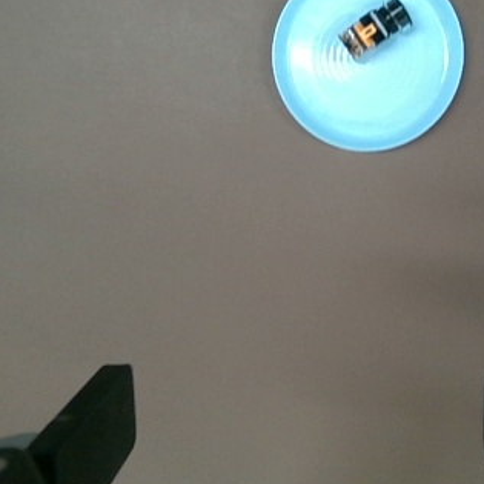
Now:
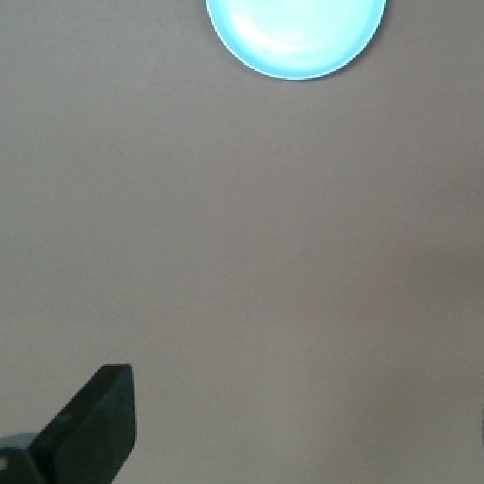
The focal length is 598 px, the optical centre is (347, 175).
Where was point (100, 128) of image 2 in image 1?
[145, 169]
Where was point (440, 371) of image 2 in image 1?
[462, 468]
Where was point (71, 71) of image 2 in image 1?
[124, 108]
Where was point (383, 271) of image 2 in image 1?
[417, 357]
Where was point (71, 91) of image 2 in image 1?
[121, 128]
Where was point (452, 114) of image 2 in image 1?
out of view
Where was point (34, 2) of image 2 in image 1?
[97, 33]
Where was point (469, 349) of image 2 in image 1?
out of view
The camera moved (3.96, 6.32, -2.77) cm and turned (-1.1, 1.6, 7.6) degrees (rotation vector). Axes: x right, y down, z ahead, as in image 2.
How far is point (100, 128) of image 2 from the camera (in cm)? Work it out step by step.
In image 1: (145, 169)
Lens distortion: small
With the camera's turn undone = (145, 169) rotated by (1.1, -1.6, -7.6) degrees = (127, 186)
Shift in y = 186 − 128 = 58 px
Pixels from centre = 186 − 175 = 11 px
Depth = (focal length × move down − pixels from centre × move ahead) / shift = (598 × 6.32 − 11 × (-2.77)) / 58 = (3779.36 − (-30.47)) / 58 = 3809.83 / 58 = 65.7 cm
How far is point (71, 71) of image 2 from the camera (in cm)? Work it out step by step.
In image 1: (124, 108)
Lens distortion: small
With the camera's turn undone = (124, 108) rotated by (1.1, -1.6, -7.6) degrees = (97, 127)
Shift in y = 127 − 71 = 56 px
Pixels from centre = 127 − 175 = -48 px
Depth = (focal length × move down − pixels from centre × move ahead) / shift = (598 × 6.32 − (-48) × (-2.77)) / 56 = (3779.36 − 132.96) / 56 = 3646.4 / 56 = 65.1 cm
